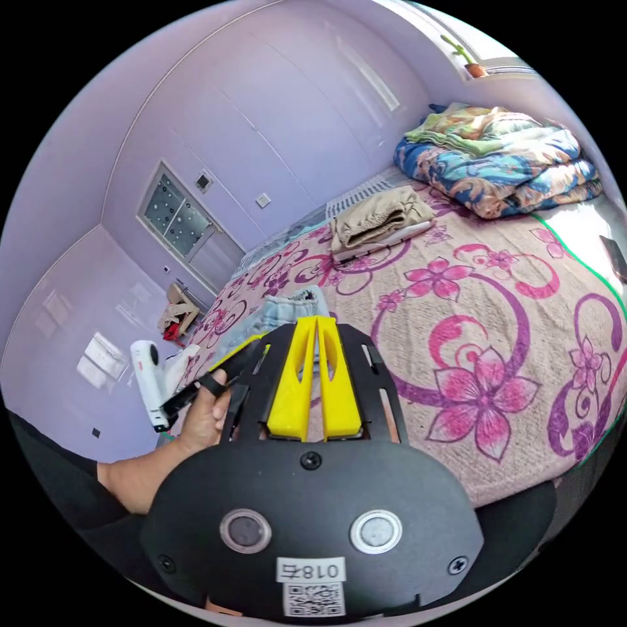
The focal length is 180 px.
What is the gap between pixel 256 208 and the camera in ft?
4.317

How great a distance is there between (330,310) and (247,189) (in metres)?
1.413

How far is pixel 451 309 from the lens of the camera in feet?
0.724

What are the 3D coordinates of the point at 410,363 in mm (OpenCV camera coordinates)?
(125, 55, 213)

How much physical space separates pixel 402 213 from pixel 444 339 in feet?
1.053

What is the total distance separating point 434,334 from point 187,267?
2362mm

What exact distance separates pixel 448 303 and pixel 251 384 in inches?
11.03

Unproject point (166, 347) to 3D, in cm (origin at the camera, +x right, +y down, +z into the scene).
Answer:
(-191.9, 36.4, 197.7)

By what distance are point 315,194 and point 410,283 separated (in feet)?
4.141

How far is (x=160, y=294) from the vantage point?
2.087 meters

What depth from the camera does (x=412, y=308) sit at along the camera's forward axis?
0.263m

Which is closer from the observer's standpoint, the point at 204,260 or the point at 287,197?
the point at 287,197

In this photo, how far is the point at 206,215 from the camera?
1.377 m

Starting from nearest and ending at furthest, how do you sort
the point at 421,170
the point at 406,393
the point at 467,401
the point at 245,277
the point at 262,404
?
the point at 262,404 < the point at 467,401 < the point at 406,393 < the point at 421,170 < the point at 245,277

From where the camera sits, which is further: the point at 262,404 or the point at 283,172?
the point at 283,172

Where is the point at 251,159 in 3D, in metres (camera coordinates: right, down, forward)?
(-0.451, -1.194, 1.018)

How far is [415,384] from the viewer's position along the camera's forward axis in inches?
7.56

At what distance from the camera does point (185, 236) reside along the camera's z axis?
1.548 m

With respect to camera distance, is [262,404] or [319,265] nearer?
[262,404]

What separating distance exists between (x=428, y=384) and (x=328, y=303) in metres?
0.267

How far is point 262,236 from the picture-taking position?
1.500 meters

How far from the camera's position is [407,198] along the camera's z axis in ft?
1.298

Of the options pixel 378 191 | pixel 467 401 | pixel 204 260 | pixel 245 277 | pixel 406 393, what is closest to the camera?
pixel 467 401
